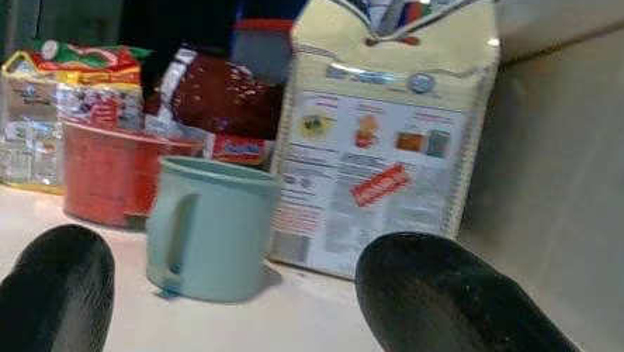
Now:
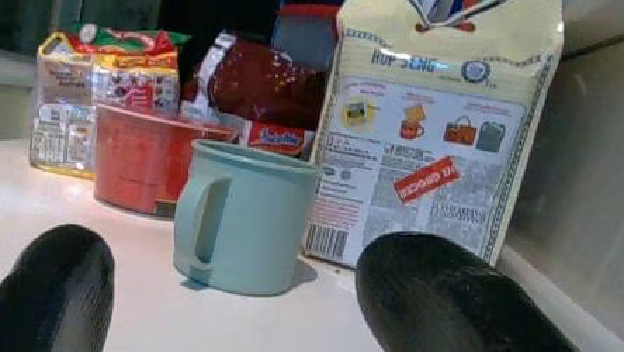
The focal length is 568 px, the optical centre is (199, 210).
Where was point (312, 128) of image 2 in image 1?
[272, 138]
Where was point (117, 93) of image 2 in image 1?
[82, 109]
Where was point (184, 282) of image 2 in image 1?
[157, 292]
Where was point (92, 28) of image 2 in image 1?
[53, 45]
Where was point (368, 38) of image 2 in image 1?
[322, 54]
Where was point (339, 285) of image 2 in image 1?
[305, 288]
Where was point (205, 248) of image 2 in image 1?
[177, 260]
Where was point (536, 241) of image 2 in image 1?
[484, 239]
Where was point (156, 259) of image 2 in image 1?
[129, 271]
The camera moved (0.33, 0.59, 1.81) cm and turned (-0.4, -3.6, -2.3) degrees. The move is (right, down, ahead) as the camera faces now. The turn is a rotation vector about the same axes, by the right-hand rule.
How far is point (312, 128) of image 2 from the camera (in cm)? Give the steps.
Match in image 1: (272, 138)
Lens distortion: small
With the camera's turn undone = (272, 138) rotated by (0.4, 3.6, 2.3) degrees = (312, 137)
Disparity in y = 137 − 128 = 9 px, too small to triangulate
Depth ≈ 53.5 cm
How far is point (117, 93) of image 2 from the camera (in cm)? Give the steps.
Match in image 1: (82, 109)
Lens distortion: small
With the camera's turn undone = (82, 109) rotated by (0.4, 3.6, 2.3) degrees = (123, 102)
Disparity in y = 102 − 93 = 9 px, too small to triangulate
Depth ≈ 57.2 cm
